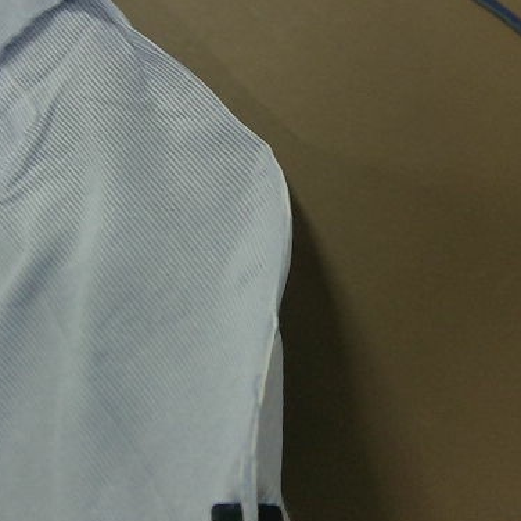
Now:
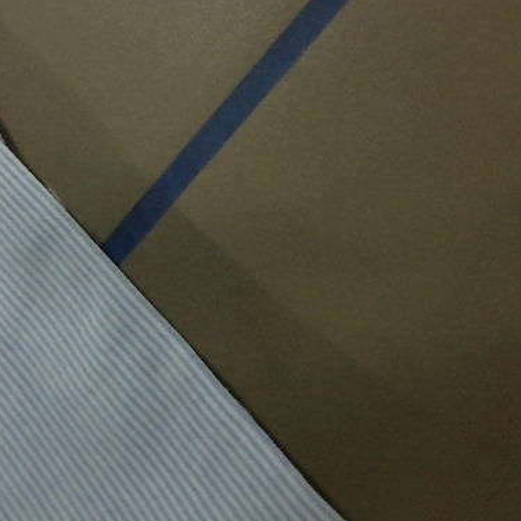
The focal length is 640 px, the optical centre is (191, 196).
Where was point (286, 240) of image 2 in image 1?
out of view
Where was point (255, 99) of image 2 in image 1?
out of view
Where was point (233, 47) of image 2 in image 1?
out of view
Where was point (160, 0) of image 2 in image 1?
out of view
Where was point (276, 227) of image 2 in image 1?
out of view
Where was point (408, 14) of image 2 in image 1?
out of view
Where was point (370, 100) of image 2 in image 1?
out of view
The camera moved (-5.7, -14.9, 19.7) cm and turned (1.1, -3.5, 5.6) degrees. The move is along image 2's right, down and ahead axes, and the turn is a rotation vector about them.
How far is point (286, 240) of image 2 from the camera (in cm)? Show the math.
Same point in image 1: out of view, so can't triangulate
Depth by eye: about 19.2 cm
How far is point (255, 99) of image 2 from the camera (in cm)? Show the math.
Same point in image 1: out of view, so can't triangulate
Depth by eye: about 20.5 cm
